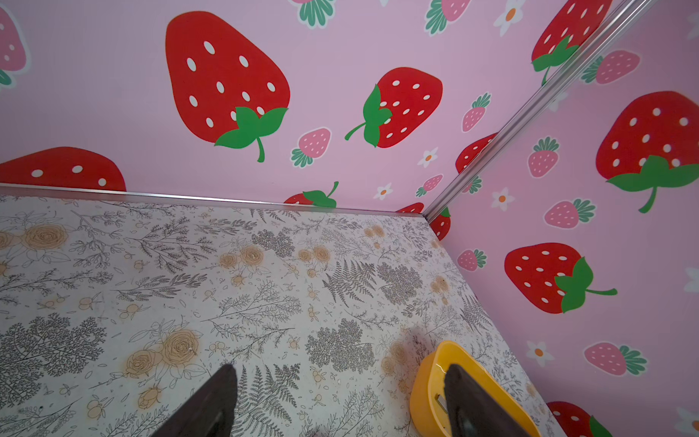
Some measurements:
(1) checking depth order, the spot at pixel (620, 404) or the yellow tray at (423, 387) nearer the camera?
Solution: the yellow tray at (423, 387)
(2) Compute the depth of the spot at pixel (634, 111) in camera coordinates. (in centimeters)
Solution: 57.9 cm
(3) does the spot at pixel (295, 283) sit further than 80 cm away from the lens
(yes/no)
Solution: no
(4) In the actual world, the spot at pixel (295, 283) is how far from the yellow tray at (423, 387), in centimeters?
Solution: 27.0 cm
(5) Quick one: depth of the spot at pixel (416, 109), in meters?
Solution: 0.575 m
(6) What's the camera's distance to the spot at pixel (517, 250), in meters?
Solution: 0.735 m
